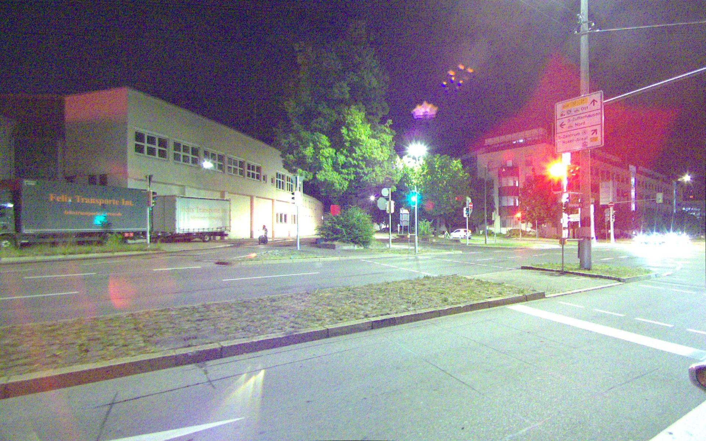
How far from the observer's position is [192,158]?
41219 mm

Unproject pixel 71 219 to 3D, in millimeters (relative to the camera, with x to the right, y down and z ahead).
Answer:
(-16960, -206, 21614)

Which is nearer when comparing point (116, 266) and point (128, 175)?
point (116, 266)

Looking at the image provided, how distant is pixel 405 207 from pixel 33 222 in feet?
139

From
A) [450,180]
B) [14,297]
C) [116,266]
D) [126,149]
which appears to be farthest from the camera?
[450,180]

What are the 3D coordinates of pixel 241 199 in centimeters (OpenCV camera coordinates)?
(-1321, -269, 4201)

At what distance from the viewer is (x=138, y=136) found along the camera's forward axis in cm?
3243

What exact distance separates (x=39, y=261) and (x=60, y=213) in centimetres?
1037

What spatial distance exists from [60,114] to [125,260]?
2831cm

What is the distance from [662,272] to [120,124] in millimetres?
33608

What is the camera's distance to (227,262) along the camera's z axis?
13.1 metres

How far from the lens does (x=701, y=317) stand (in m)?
6.11

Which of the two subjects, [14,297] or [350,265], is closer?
[14,297]

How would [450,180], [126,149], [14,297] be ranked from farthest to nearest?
1. [450,180]
2. [126,149]
3. [14,297]

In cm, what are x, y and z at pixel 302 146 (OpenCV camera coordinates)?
(-355, -491, 2418)

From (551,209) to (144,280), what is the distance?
211 ft

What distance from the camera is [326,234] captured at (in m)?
24.7

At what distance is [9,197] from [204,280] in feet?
58.8

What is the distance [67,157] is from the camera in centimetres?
2940

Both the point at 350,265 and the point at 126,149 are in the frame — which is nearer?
the point at 350,265

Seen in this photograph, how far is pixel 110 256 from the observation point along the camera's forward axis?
15.6 m

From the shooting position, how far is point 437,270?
38.6 feet

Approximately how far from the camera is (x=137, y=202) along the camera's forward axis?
25.2 m
